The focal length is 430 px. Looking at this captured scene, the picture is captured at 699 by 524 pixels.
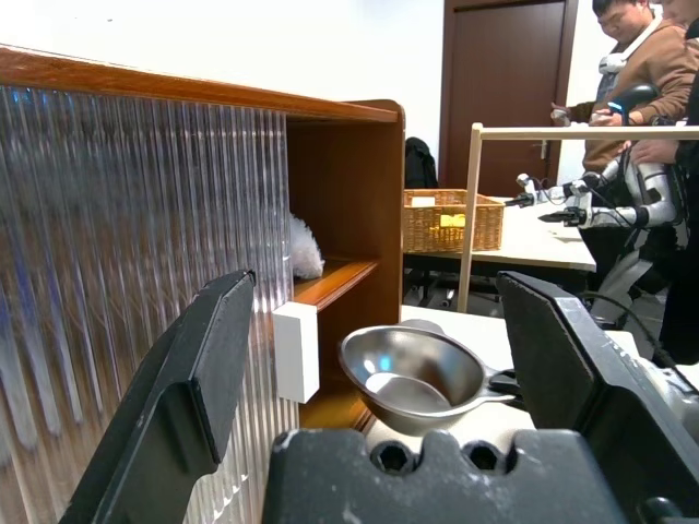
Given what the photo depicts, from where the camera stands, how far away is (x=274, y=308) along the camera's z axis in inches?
11.46

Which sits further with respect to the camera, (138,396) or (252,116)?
(252,116)

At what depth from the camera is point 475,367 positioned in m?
0.425

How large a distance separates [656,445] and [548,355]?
0.079ft

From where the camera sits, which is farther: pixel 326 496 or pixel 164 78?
pixel 164 78

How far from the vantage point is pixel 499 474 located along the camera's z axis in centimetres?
6.0

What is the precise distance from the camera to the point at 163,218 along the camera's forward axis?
19.2 cm

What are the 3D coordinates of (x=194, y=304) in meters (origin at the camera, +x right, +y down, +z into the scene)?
(-0.031, 0.008, 0.086)

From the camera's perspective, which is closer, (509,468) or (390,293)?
(509,468)

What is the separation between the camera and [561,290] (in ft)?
0.307

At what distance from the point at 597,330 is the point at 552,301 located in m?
0.011

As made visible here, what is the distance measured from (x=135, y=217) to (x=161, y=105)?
5.0 centimetres

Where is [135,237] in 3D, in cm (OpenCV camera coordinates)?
(-8.9, -1.1, 17.9)

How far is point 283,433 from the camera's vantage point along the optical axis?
0.208 ft

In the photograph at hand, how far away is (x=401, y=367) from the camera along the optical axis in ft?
1.515

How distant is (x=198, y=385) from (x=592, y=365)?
0.066m

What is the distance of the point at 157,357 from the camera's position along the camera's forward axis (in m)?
0.073

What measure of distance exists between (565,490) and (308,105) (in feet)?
0.820

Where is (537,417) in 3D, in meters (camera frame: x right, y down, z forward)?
(0.038, 0.032, 0.088)

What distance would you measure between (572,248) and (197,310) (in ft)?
3.649

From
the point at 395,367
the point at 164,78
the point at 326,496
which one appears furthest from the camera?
the point at 395,367

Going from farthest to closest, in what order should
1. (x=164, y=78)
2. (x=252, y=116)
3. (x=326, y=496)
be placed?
(x=252, y=116)
(x=164, y=78)
(x=326, y=496)

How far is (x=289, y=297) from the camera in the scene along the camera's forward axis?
1.021 feet
